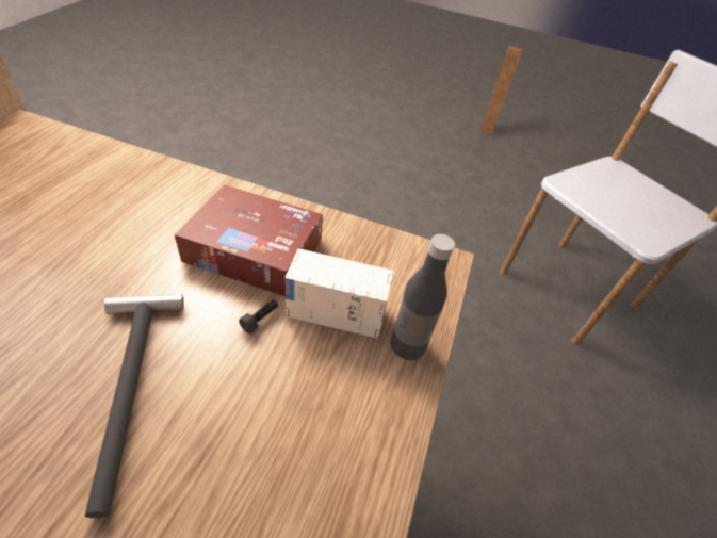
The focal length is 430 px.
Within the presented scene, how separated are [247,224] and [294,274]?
17.2 cm

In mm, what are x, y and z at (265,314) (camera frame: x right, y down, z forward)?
(-148, 73, 699)

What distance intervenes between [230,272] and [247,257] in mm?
59

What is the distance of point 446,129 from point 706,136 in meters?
1.429

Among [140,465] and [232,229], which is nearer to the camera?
[140,465]

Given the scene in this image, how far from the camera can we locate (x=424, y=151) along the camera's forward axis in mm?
2375

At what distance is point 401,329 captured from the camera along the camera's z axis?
65.1 centimetres

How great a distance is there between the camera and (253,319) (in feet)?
2.222

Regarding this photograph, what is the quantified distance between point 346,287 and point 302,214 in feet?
0.707

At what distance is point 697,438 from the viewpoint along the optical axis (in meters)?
1.364

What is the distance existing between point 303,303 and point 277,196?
1.108ft

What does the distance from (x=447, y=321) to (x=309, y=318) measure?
0.240 m

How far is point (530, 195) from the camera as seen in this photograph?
2.196 m

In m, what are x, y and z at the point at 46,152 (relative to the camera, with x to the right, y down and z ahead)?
(-0.679, -0.253, 0.952)

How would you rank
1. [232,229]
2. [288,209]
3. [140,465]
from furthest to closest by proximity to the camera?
1. [288,209]
2. [232,229]
3. [140,465]

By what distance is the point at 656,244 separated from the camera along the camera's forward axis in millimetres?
1277

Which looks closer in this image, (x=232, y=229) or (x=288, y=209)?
(x=232, y=229)

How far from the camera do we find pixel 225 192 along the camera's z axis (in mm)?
823

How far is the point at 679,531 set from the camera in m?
1.171

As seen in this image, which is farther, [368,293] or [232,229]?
[232,229]

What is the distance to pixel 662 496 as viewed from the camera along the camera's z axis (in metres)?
1.228

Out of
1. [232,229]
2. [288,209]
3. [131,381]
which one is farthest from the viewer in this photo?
[288,209]

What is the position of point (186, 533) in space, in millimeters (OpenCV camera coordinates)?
(-195, 300, 503)
